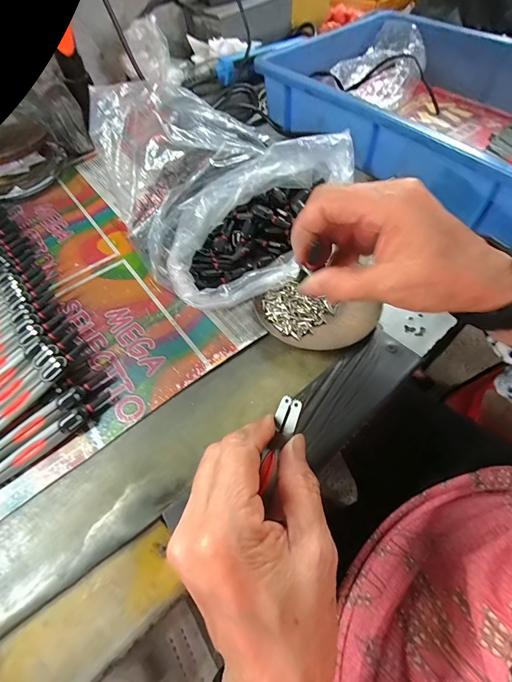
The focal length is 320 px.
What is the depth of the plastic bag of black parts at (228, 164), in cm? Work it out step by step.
Opposite edges: (98, 159), (354, 159)
Physical span ≈ 27.4 cm
Span in pixels = 354 - 98 = 256 px
Distance = focal length * physical span / span in pixels = 320 * 27.4 / 256 = 34.2 cm
